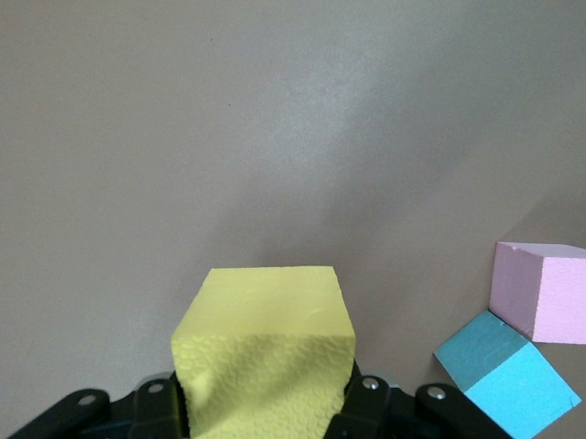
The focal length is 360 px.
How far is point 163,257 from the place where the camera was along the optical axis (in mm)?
300

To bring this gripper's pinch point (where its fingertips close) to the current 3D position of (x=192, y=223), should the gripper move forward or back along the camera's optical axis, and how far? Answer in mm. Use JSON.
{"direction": "forward", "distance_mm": 132}

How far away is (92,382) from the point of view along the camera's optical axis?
0.315 meters

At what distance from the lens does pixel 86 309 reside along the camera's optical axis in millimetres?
307

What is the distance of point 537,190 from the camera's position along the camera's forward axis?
286mm

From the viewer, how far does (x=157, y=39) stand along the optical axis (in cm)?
27.9

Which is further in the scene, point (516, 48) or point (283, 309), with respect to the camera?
point (516, 48)

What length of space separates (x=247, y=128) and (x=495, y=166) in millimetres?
203

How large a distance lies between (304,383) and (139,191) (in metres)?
0.235

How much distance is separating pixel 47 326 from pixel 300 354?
0.300 meters

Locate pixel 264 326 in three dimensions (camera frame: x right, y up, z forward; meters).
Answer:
(-0.010, -0.035, 0.116)

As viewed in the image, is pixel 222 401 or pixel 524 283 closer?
pixel 222 401

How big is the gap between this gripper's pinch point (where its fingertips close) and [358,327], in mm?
157

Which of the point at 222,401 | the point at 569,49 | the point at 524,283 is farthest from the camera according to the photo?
the point at 569,49

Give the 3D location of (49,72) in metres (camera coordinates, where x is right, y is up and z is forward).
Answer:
(-0.198, 0.120, 0.284)

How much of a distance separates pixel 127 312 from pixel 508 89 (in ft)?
1.198

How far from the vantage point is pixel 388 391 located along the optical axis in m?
0.110

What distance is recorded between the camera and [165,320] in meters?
0.306

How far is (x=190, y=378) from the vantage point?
0.381ft

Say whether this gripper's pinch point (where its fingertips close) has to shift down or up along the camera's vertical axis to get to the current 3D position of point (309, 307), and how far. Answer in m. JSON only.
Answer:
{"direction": "up", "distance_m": 0.028}

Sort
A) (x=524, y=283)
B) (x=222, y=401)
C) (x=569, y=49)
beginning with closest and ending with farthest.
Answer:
(x=222, y=401) → (x=524, y=283) → (x=569, y=49)

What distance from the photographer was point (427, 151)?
11.20 inches

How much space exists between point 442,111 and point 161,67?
0.227m

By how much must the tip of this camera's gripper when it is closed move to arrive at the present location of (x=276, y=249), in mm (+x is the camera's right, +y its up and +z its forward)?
(-5, 36, 133)

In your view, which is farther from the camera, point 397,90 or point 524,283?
point 397,90

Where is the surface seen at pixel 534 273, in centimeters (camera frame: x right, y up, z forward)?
(16.4, -3.6, 24.1)

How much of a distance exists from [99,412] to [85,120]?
25.7cm
